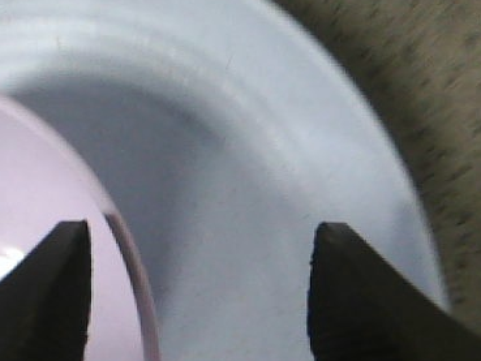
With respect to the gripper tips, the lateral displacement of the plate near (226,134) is 8 mm to the right.
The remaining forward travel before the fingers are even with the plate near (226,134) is 71 mm.
